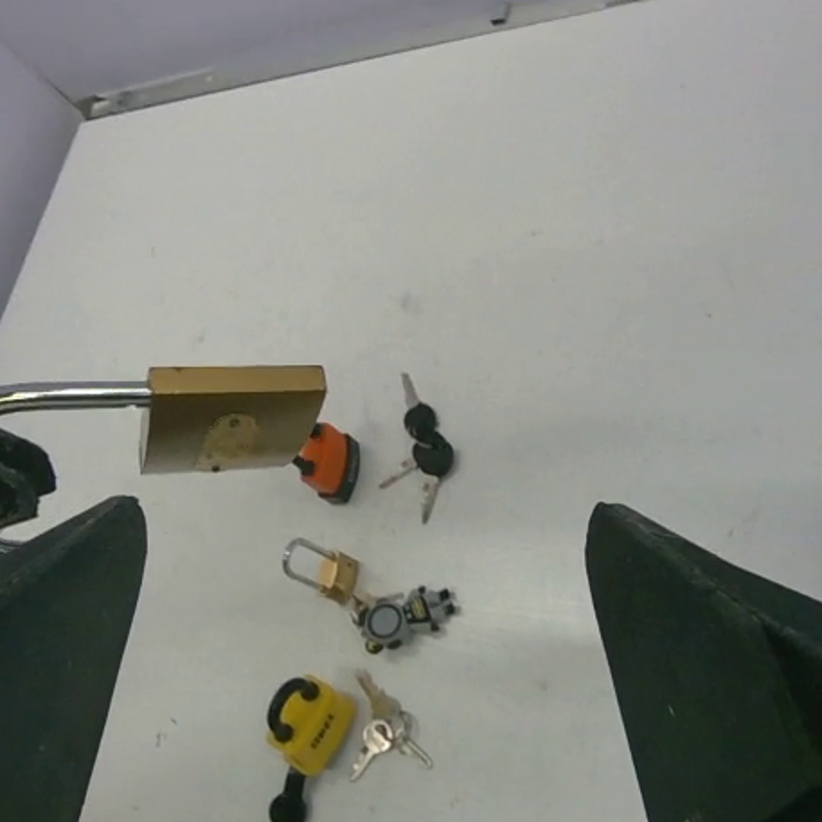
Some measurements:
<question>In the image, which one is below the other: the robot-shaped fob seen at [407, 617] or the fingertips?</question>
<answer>In the image, the robot-shaped fob seen at [407, 617] is below the fingertips.</answer>
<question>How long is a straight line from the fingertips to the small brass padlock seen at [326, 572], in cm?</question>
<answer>Roughly 35.2 cm.</answer>
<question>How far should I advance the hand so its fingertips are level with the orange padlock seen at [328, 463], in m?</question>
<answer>Approx. 0.225 m.</answer>
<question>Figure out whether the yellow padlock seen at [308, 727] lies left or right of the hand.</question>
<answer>My answer: left.</answer>
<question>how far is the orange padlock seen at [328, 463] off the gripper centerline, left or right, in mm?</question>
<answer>That's 30 mm to the left.</answer>
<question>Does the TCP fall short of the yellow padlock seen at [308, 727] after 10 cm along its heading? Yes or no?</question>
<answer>No.</answer>
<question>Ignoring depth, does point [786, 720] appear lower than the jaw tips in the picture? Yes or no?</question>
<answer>Yes.</answer>
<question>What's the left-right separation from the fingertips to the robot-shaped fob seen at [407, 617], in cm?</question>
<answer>2.0 cm to the right, approximately.</answer>
